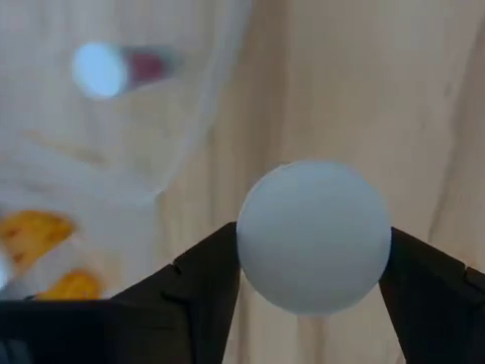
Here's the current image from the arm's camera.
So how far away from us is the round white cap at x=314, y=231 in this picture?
around 4 in

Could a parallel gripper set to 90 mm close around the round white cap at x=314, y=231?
yes

